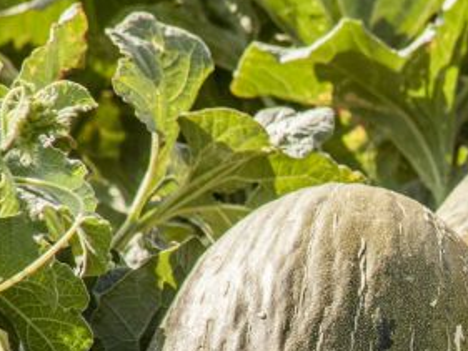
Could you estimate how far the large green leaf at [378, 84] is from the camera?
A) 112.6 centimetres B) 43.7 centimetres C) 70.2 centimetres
A)
